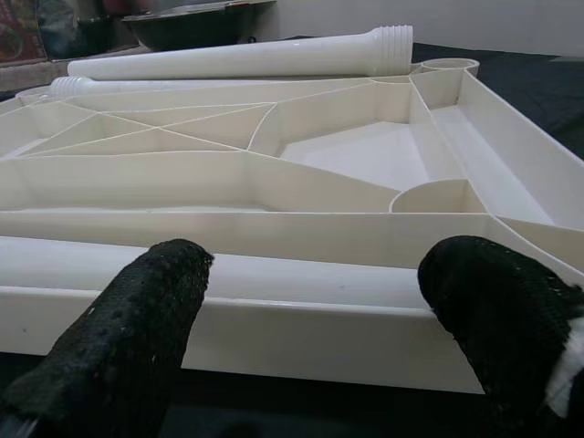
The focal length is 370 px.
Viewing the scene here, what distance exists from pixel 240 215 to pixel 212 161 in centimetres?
5.8

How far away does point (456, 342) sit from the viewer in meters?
0.094

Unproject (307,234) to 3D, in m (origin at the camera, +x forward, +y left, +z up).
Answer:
(0.135, -0.005, -0.006)

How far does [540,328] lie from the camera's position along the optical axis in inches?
2.42

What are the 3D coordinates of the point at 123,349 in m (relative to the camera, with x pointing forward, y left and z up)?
(0.059, 0.027, -0.021)

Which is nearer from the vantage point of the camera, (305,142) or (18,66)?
(305,142)

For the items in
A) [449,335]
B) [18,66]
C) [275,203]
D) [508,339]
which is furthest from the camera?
[18,66]

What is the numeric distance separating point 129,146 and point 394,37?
25.8 centimetres

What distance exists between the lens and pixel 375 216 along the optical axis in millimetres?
128

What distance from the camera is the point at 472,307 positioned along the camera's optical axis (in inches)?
3.16

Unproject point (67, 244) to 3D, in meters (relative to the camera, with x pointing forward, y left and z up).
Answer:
(0.137, 0.084, -0.010)

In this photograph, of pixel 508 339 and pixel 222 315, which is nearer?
pixel 508 339

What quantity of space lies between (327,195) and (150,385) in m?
0.119

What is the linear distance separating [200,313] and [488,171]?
0.577 ft

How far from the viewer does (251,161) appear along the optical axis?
18.2 cm

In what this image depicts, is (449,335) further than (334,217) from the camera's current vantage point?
No

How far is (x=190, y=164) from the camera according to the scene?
0.628 feet

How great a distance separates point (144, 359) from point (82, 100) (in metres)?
0.386

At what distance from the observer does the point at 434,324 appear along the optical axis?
0.094 m

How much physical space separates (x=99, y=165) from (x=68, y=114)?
0.686ft

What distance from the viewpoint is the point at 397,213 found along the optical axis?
127 mm

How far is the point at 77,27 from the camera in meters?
1.011

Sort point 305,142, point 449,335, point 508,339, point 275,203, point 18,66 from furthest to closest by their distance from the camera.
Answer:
1. point 18,66
2. point 305,142
3. point 275,203
4. point 449,335
5. point 508,339
